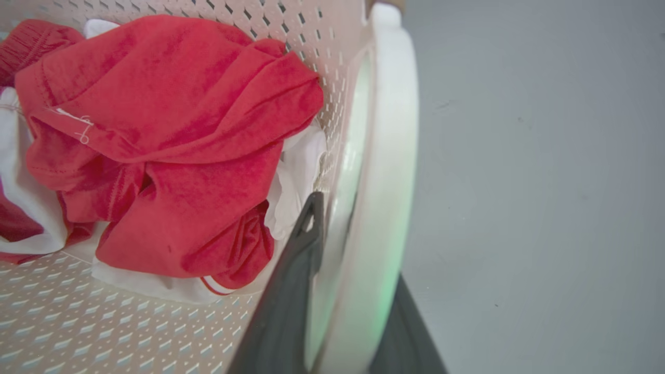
A string stretched from the surface at (187,325) to the surface at (150,166) would measure 13.0 centimeters.
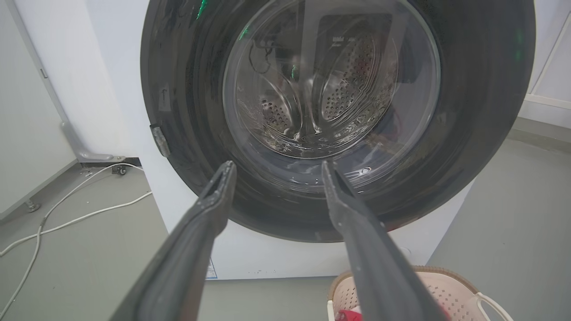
A string stretched from the surface at (389,178) to the surface at (182,45) would measure 36.8 centimeters.
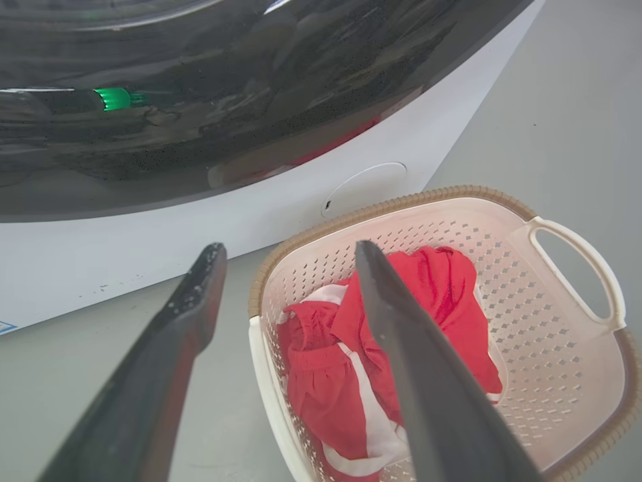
A string stretched from the surface at (186,252) to the surface at (41,336) would measure 23.1 centimeters.
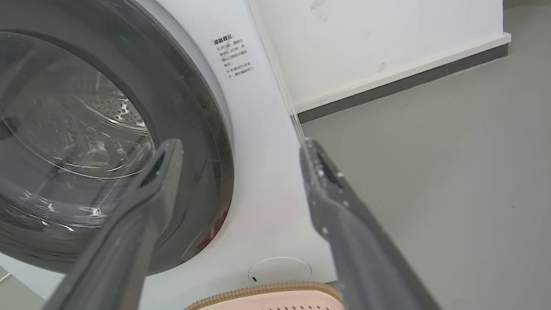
A string stretched from the surface at (314,9) to the surface at (505,42) would measure 58.6 centimeters.
